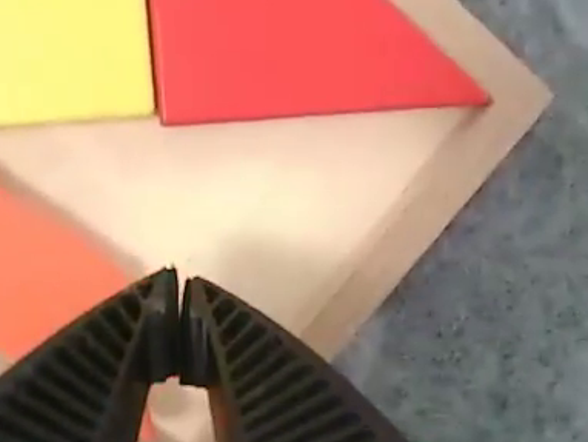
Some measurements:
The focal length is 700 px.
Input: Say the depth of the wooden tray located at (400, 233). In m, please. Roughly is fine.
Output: ~0.15 m
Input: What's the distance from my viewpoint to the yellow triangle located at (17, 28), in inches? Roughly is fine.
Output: ~5 in
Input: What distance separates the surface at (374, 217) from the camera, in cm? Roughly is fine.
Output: ~16 cm
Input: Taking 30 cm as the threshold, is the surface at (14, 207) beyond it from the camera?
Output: no
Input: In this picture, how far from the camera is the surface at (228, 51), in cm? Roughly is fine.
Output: ~14 cm
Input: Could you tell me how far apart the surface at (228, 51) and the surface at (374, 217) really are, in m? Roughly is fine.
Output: ~0.05 m
